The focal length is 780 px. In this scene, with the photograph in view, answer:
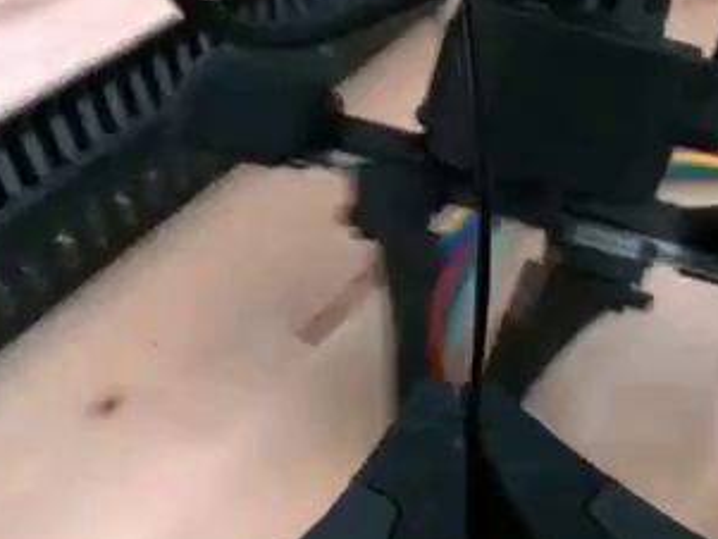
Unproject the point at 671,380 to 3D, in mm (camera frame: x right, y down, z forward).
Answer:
(109, 39, 263)

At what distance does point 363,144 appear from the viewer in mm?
232

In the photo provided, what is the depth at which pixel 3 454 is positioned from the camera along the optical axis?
0.246 metres

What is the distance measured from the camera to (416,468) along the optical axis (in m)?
0.076

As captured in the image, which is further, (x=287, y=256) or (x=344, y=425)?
(x=287, y=256)

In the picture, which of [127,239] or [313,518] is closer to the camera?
[313,518]

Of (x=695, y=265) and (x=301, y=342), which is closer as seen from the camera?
(x=695, y=265)

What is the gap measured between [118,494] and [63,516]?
0.053 ft

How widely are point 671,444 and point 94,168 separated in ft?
0.717

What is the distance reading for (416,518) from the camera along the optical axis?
0.215 ft

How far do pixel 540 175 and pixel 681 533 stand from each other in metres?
0.120

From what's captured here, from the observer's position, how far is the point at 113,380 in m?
0.267

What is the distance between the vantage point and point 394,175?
0.225m

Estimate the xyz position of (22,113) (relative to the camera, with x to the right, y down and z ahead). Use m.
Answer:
(-0.131, -0.061, 0.307)

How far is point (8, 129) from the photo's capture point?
0.304 m

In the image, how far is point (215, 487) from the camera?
0.778ft

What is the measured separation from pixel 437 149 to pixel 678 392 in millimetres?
124

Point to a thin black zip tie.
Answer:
(478,206)
